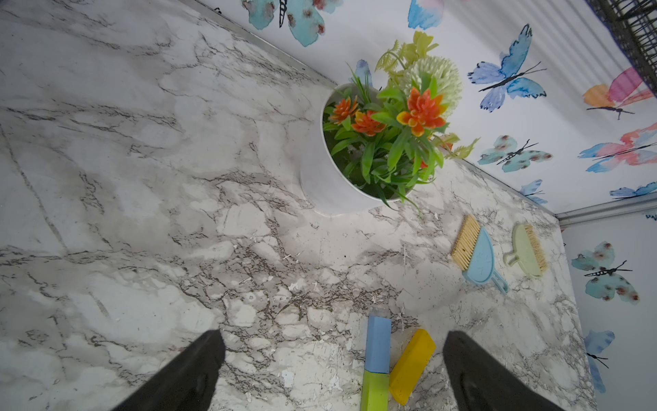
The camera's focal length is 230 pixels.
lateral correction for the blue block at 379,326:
0.06 metres to the right
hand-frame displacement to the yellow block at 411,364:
0.11 metres to the right, 0.23 metres down, 0.13 metres forward
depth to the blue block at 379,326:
0.31 metres
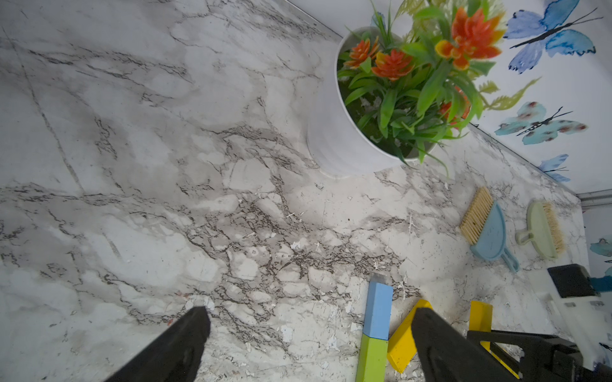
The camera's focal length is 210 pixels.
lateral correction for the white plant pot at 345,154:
0.04 metres to the right
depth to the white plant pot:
0.21 metres
